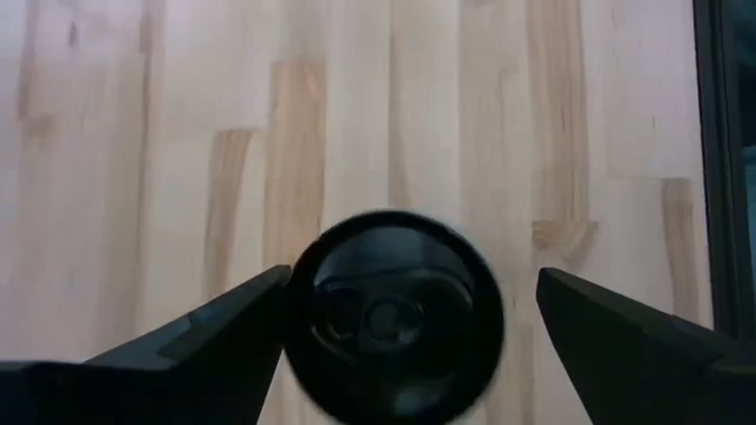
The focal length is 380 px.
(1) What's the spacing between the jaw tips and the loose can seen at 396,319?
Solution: ~2.1 cm
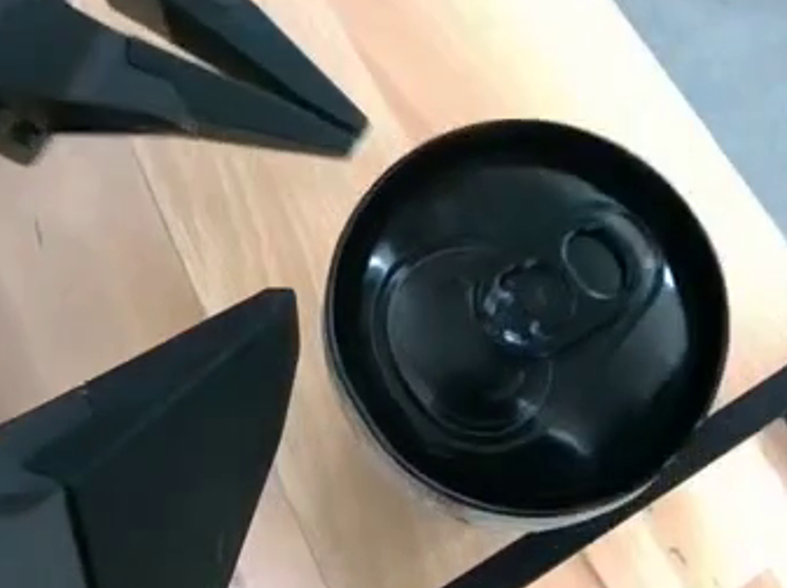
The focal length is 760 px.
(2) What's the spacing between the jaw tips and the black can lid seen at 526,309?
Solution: ~2.9 cm
